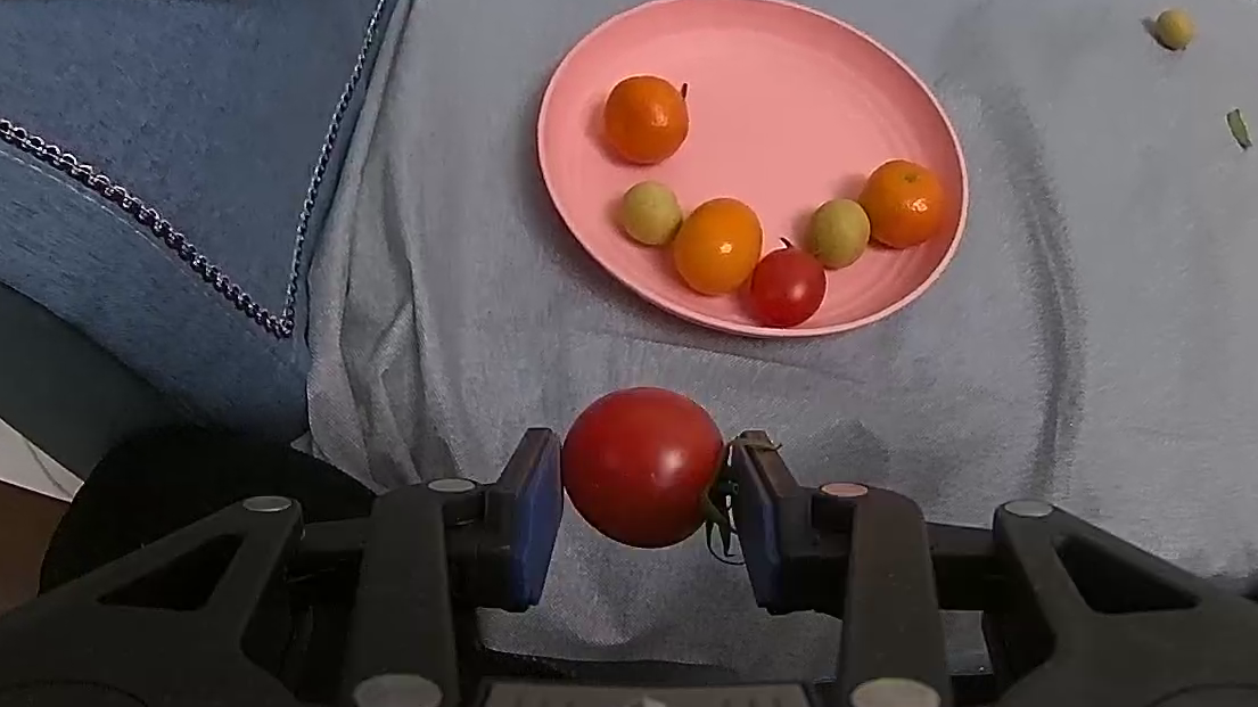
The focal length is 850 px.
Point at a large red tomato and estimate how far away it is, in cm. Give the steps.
Pixel: (643, 467)
Opposite edges: (643, 387), (643, 549)
Apparent size = 549 - 387 = 162 px
Actual size ~ 2.8 cm
Distance from the camera = focal length * actual size / apparent size = 850 * 2.8 / 162 = 14.7 cm
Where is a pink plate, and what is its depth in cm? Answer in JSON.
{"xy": [789, 55], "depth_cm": 43.7}
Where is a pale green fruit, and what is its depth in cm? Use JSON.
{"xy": [1176, 29], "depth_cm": 48.9}
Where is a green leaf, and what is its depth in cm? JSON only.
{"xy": [1241, 129], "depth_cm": 46.2}
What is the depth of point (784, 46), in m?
0.438
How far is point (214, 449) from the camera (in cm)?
25.5
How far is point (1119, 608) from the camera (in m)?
0.076
